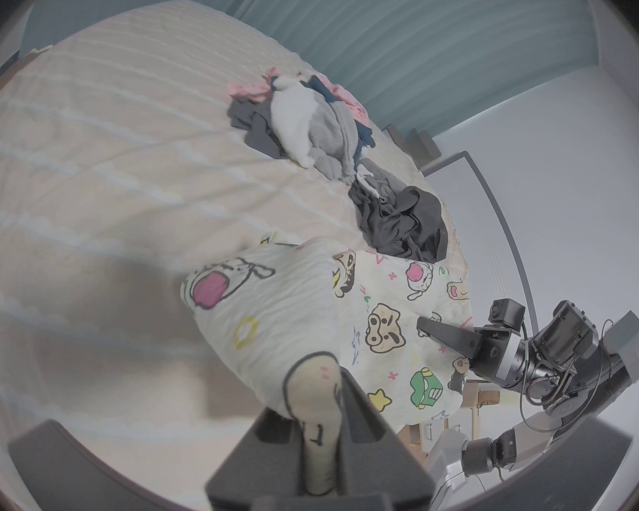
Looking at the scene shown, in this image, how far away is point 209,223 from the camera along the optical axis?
0.661 feet

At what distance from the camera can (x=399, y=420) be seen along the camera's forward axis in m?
0.122

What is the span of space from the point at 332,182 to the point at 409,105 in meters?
1.449

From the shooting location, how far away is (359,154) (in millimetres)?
444

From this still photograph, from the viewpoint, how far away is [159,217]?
0.163m

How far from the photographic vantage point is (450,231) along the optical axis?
974mm

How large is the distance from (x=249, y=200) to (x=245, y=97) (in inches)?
9.60

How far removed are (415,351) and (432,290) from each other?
0.066 metres

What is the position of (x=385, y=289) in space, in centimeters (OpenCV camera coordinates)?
(6.1, 3.1, 17.3)

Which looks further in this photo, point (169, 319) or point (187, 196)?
point (187, 196)

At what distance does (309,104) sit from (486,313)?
4.423ft

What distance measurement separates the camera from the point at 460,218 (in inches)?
46.37

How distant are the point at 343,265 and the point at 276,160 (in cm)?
25.6

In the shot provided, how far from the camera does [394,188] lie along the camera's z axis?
1.787 ft

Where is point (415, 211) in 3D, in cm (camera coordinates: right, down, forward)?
(23.9, -11.2, 45.0)

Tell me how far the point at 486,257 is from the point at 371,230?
111.6 centimetres

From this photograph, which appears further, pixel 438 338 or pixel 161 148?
pixel 161 148

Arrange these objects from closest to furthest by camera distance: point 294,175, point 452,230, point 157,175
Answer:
point 157,175
point 294,175
point 452,230

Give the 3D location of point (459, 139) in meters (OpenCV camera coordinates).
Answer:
(1.184, -1.006, 1.304)

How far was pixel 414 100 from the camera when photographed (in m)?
1.169

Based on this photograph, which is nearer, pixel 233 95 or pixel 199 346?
pixel 199 346

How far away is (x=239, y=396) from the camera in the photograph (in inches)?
6.18

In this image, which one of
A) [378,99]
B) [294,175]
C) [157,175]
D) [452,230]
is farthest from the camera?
[378,99]
